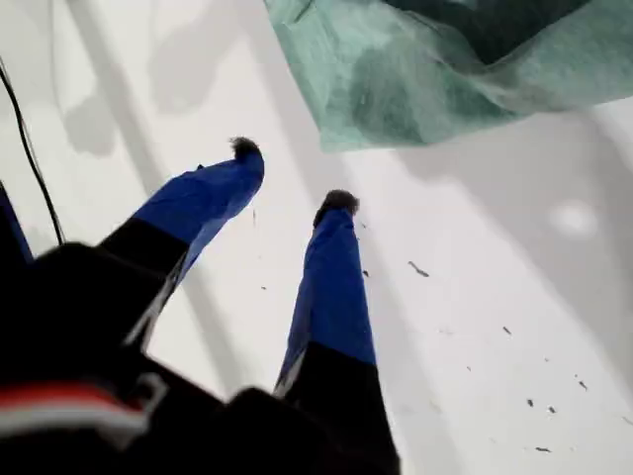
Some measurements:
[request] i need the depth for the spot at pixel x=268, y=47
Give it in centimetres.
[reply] I'd estimate 24.8 centimetres.
